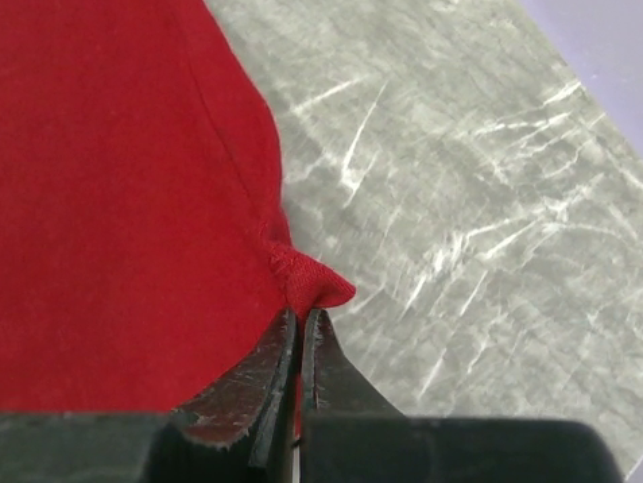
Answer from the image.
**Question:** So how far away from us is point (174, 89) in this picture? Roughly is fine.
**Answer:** 24 centimetres

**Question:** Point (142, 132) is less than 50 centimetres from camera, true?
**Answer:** Yes

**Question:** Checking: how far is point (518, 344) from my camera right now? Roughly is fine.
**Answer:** 26 centimetres

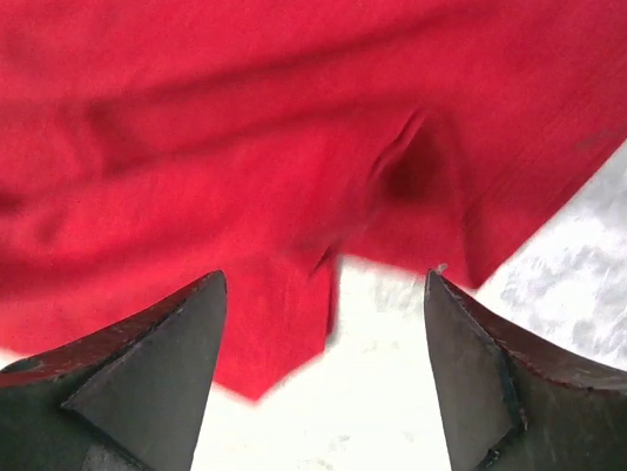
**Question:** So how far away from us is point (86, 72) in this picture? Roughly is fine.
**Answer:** 22 centimetres

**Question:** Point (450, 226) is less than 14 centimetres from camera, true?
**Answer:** No

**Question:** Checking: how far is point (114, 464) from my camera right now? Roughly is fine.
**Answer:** 8 centimetres

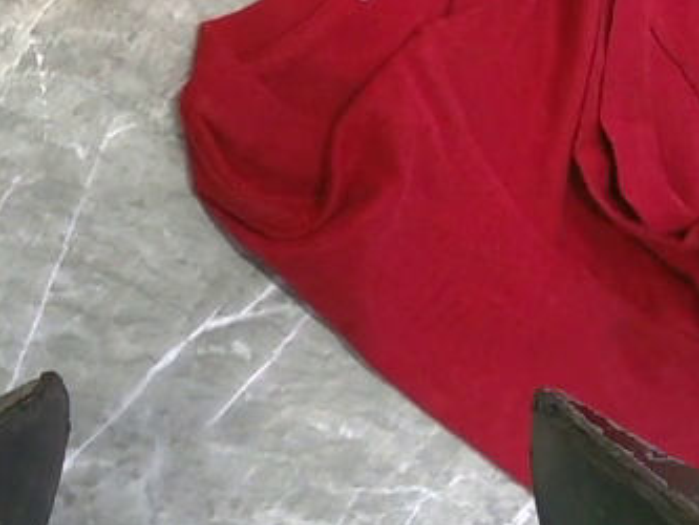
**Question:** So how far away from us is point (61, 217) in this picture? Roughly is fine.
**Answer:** 27 centimetres

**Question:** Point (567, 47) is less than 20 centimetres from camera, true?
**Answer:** No

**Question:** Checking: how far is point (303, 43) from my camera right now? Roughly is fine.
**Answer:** 30 centimetres

